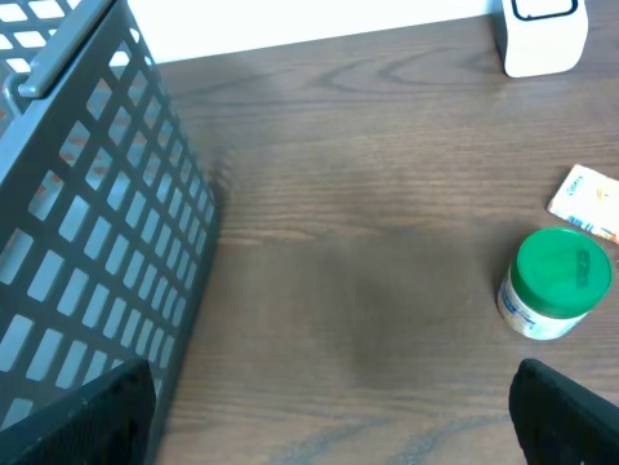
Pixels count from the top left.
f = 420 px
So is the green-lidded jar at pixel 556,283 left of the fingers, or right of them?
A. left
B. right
B
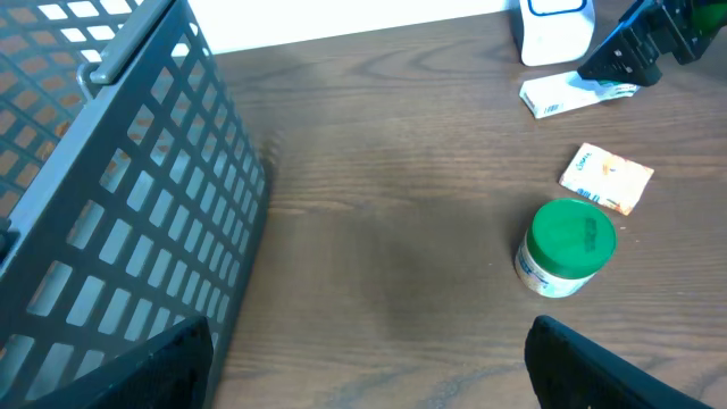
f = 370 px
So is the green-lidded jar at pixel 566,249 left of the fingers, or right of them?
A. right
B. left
A
